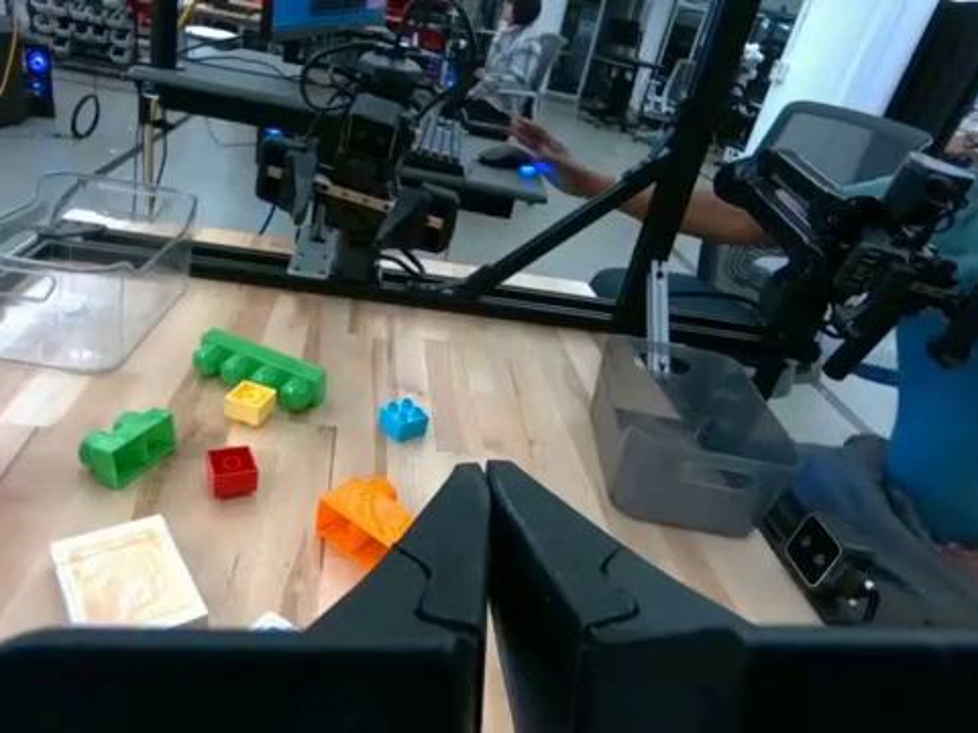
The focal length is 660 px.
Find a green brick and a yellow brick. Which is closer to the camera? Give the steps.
Green brick: pixel (231, 357), depth ≈ 60.8 cm
Yellow brick: pixel (249, 400), depth ≈ 55.1 cm
Depths: 55.1 < 60.8
Closer to the camera: yellow brick
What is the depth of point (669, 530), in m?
0.531
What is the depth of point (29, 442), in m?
0.494
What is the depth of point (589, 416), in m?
0.668
